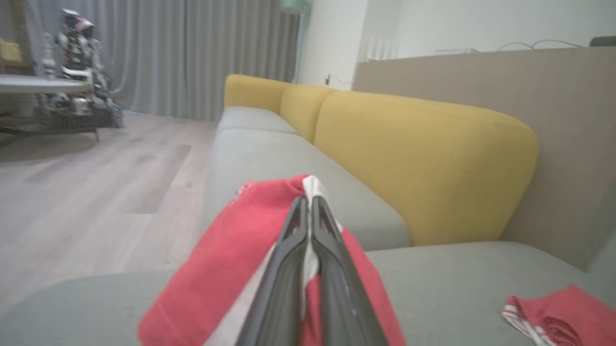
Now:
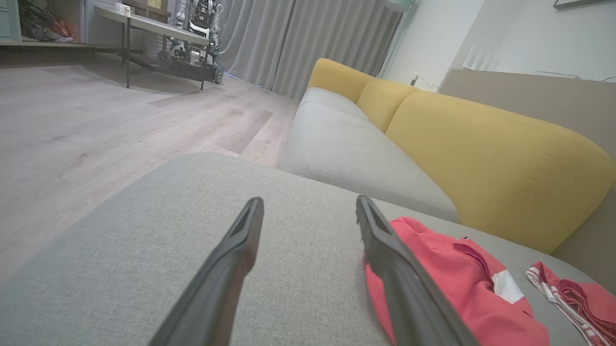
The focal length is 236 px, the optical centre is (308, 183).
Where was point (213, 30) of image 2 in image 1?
[96, 69]
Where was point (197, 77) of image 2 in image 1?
[90, 127]
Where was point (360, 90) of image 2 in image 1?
[280, 99]
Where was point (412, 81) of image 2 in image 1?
[326, 81]
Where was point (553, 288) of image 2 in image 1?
[539, 329]
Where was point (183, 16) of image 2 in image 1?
[52, 63]
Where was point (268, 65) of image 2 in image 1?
[175, 92]
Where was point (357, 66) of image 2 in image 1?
[270, 75]
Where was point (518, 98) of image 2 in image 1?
[426, 82]
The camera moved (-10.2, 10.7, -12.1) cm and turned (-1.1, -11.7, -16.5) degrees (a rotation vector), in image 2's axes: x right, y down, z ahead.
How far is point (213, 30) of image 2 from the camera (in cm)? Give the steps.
Same point in image 1: (96, 69)
Lens distortion: too large to triangulate
Depth ≈ 242.1 cm
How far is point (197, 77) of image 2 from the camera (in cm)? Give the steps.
Same point in image 1: (90, 127)
Lens distortion: too large to triangulate
Depth ≈ 240.4 cm
